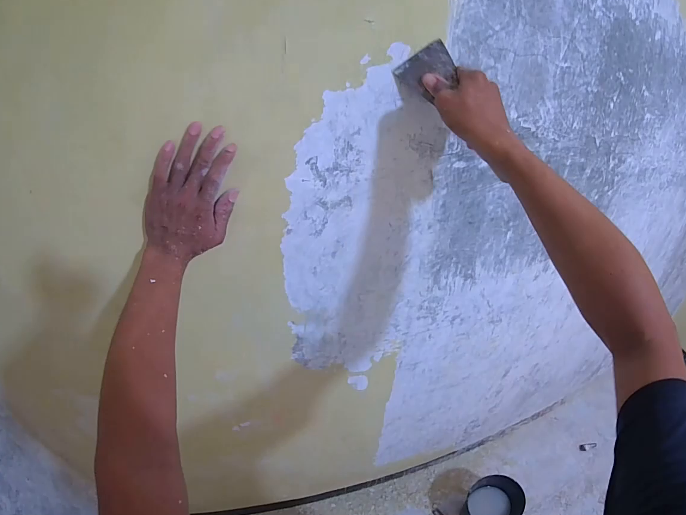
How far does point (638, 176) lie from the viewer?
64.5 cm

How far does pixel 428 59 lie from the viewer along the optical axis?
0.372m

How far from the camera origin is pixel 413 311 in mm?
660

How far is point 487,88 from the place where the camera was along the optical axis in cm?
33.4

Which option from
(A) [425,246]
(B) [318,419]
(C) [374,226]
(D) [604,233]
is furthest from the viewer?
(B) [318,419]

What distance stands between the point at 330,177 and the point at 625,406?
0.403m

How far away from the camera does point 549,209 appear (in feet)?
0.976

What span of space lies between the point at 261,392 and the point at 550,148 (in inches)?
27.25

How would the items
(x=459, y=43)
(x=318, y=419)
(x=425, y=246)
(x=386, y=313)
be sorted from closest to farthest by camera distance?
(x=459, y=43) → (x=425, y=246) → (x=386, y=313) → (x=318, y=419)

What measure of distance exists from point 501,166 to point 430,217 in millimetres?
206

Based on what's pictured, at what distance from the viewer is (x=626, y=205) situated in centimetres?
68.9

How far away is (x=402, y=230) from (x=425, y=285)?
136mm

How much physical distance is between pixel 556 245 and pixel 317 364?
19.29 inches

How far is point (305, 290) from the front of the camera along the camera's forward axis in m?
0.550

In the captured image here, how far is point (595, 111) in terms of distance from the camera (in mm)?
495

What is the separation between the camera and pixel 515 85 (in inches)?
16.98

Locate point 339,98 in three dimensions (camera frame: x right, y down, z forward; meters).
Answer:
(-0.006, -0.179, 0.387)

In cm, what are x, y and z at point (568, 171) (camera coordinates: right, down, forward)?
(40.8, -15.2, 56.2)

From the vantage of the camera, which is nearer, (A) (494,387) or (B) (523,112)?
(B) (523,112)

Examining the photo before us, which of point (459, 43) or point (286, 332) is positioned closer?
point (459, 43)

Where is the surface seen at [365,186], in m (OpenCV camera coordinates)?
(0.029, -0.092, 0.469)

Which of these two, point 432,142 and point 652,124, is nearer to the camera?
point 432,142

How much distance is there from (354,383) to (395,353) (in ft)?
0.366
